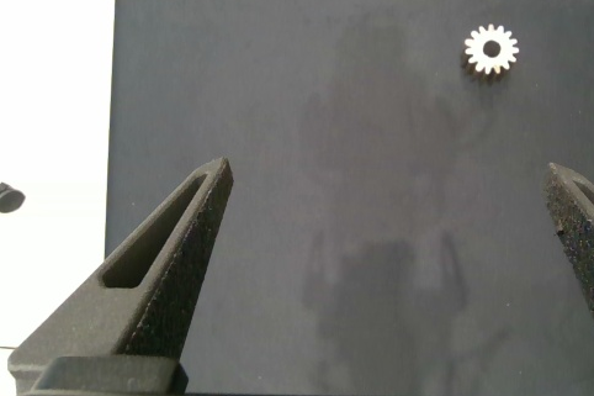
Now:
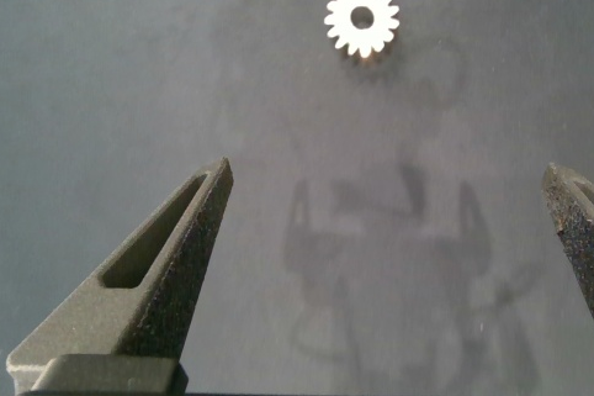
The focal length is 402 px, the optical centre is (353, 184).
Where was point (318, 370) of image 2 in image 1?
[368, 297]
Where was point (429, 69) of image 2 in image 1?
[524, 101]
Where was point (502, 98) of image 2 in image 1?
[571, 137]
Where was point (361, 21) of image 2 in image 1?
[489, 52]
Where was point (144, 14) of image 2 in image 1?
[336, 2]
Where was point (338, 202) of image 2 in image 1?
[427, 173]
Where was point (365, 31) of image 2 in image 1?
[490, 58]
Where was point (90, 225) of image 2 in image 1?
[240, 130]
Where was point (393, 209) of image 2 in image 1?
[467, 191]
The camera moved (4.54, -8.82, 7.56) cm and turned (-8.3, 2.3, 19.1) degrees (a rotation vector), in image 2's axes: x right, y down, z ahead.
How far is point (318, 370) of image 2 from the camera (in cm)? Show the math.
Match in image 1: (368, 297)
Lens distortion: small
Corrected for the turn = (368, 297) rotated by (8.3, -2.3, -19.1) degrees = (378, 229)
Shift in y = 229 - 370 = -141 px
Pixels from centre = 229 - 184 = 45 px
Depth = (focal length * move down - pixels from centre * move ahead) / shift = (402 * (-8.82) - 45 * 7.56) / (-141) = (-3545.64 - 340.2) / (-141) = -3885.84 / (-141) = 27.6 cm
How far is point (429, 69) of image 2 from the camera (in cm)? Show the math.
Match in image 1: (524, 101)
Lens distortion: small
Corrected for the turn = (524, 101) rotated by (8.3, -2.3, -19.1) degrees = (466, -11)
Shift in y = -11 - 69 = -80 px
Pixels from centre = -11 - 184 = -195 px
Depth = (focal length * move down - pixels from centre * move ahead) / shift = (402 * (-8.82) - (-195) * 7.56) / (-80) = (-3545.64 - (-1474.2)) / (-80) = -2071.44 / (-80) = 25.9 cm
